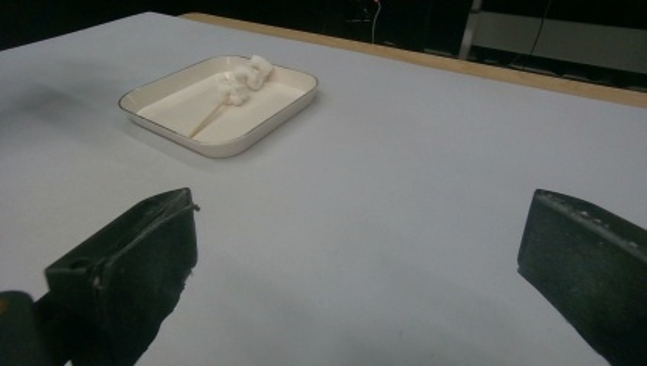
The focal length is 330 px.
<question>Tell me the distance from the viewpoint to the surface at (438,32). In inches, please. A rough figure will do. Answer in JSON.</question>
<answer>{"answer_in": 66}</answer>
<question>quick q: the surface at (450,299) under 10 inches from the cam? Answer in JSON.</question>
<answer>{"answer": true}</answer>
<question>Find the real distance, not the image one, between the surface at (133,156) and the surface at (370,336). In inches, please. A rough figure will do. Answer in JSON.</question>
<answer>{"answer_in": 9}</answer>
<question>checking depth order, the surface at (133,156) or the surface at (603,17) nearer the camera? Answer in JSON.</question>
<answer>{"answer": "surface at (133,156)"}</answer>
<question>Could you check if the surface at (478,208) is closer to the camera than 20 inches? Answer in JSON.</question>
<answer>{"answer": true}</answer>
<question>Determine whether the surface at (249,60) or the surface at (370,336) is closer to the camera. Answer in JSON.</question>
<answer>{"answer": "surface at (370,336)"}</answer>
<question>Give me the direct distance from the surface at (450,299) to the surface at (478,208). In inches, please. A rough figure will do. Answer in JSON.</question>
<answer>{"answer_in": 3}</answer>
